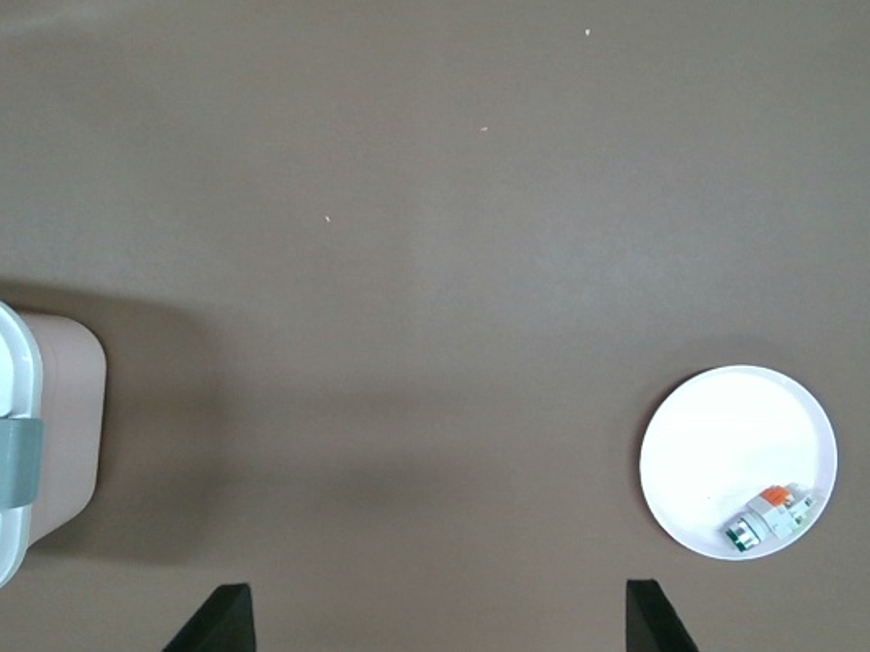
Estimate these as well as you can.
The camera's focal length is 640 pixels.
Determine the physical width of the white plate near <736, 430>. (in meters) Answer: ~0.186 metres
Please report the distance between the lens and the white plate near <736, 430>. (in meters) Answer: ~0.599 metres
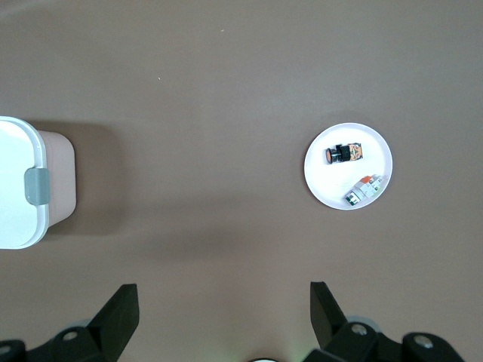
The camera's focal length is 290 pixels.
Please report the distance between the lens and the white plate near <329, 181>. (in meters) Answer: ~0.635 metres
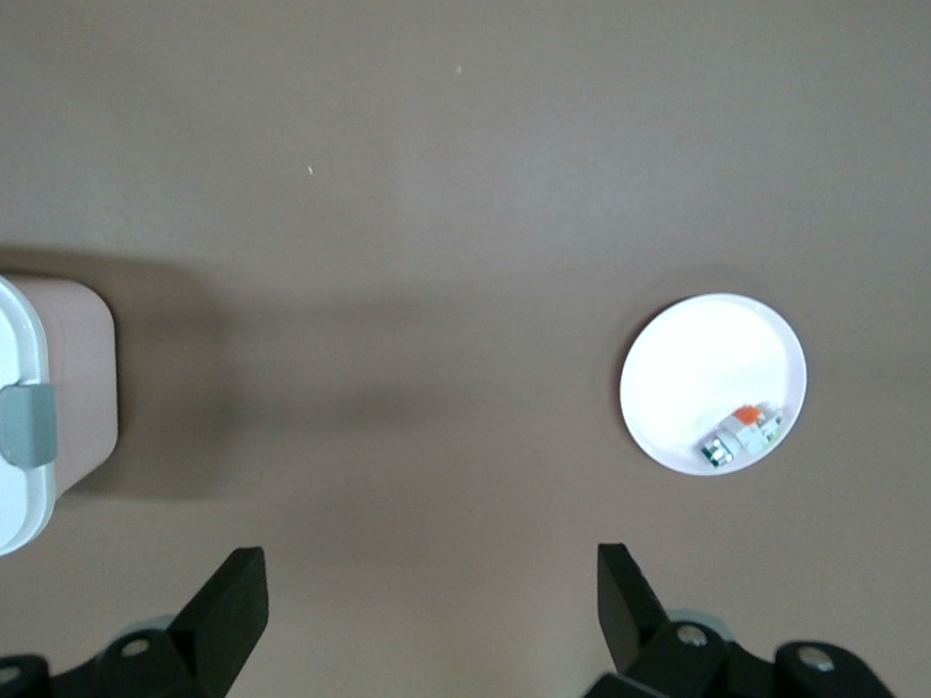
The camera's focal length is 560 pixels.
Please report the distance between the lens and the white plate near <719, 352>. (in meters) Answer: ~0.563 metres
